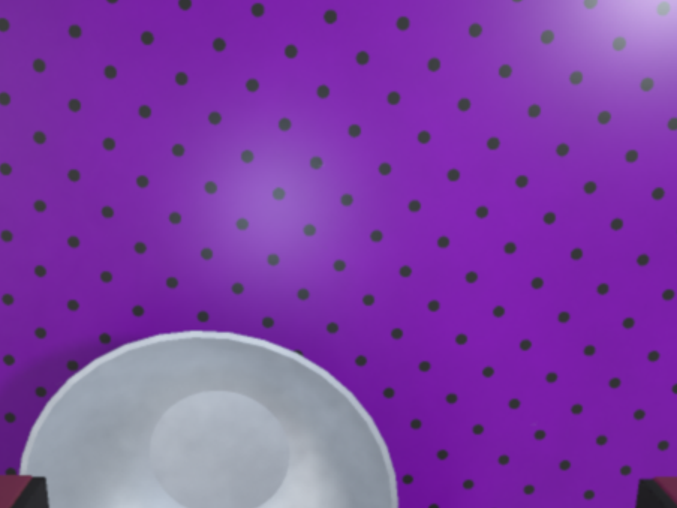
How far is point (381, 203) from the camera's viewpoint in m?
0.335

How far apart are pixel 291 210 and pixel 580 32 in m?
0.168

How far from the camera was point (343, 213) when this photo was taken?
0.335 metres

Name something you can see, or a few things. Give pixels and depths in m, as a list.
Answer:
- bowl (211,481): 0.364 m

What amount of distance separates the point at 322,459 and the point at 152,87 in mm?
221

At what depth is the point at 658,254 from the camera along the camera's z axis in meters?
0.351

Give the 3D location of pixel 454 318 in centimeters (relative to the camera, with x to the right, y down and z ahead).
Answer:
(6.3, 3.5, 35.3)

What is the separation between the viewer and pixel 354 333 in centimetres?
35.2

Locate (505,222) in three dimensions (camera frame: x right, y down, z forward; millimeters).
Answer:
(88, -17, 342)

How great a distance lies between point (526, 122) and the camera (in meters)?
0.330

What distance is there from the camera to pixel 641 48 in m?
0.325

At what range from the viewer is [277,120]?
0.321m

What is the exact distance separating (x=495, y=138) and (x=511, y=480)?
199 millimetres

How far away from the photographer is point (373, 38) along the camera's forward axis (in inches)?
12.39
